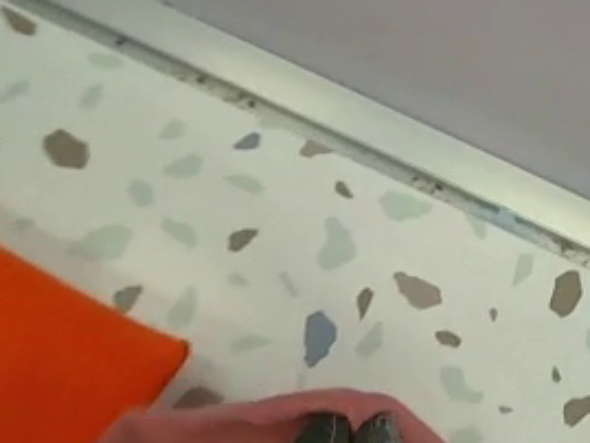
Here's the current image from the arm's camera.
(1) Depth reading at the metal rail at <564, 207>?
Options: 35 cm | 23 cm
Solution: 35 cm
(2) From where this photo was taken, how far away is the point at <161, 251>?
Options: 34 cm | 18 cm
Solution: 34 cm
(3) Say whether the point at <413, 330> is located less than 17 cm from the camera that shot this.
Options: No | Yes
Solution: No
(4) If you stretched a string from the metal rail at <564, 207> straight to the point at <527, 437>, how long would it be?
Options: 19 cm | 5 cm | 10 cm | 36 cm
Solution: 10 cm
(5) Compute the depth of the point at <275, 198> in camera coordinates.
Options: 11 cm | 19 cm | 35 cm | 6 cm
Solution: 35 cm
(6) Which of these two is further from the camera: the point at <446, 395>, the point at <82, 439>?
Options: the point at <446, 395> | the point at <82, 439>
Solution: the point at <446, 395>
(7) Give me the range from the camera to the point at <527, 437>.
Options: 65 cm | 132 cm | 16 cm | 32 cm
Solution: 32 cm
